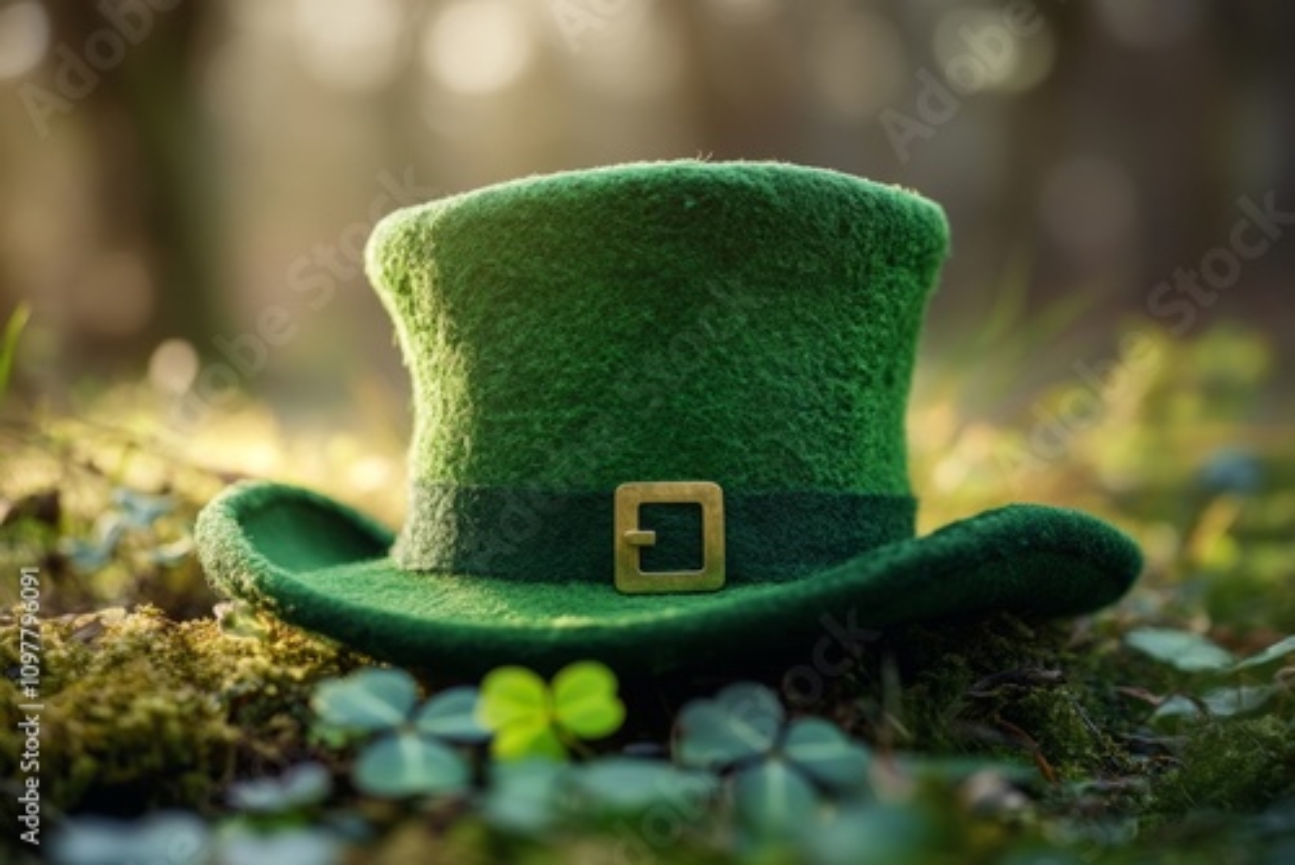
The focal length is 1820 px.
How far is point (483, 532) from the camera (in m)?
0.496
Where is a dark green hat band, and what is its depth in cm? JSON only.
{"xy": [679, 532], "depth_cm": 48.1}
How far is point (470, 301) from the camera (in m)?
0.502
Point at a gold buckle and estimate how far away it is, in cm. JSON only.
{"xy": [648, 537], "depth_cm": 47.4}
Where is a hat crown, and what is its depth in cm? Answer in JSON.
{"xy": [653, 337], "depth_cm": 48.6}
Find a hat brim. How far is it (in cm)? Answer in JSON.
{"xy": [641, 630], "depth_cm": 43.3}
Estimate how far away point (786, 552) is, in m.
0.488
